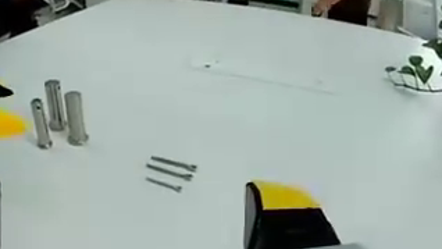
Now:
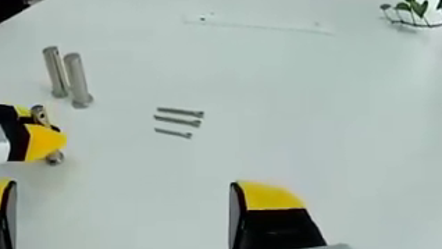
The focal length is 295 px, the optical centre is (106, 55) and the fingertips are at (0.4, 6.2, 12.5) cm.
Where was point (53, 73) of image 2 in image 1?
[52, 106]
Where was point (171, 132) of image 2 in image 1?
[162, 184]
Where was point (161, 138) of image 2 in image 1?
[151, 188]
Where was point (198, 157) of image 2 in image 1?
[187, 211]
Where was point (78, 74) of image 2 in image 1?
[77, 111]
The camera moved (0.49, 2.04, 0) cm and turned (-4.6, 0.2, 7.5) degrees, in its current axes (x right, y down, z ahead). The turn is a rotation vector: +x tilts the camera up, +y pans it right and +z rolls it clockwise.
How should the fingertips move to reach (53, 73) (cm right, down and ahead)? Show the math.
Match in image 1: (52, 106)
Lens distortion: too large to triangulate
Estimated depth ≈ 36.4 cm
Right of the camera = (x − centre x) × depth ÷ focal length = (53 − 106) × 36.4 ÷ 295 = -6.5 cm
Down from the camera = (y − centre y) × depth ÷ focal length = (73 − 55) × 36.4 ÷ 295 = 2.2 cm
Offset = (right, down, depth) − fingertips = (-6.5, 2.2, 36.4) − (0.4, 6.2, 12.5) = (-6.9, -4.0, 23.9) cm
Would closing now pinch that exact spot? no
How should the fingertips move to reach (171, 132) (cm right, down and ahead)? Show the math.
Match in image 1: (162, 184)
Lens distortion: too large to triangulate
Estimated depth ≈ 28.5 cm
Right of the camera ≈ 6.6 cm
Down from the camera ≈ 7.8 cm
Offset = (right, down, depth) − fingertips = (6.6, 7.8, 28.5) − (0.4, 6.2, 12.5) = (6.2, 1.6, 16.0) cm
Would closing now pinch that exact spot? no
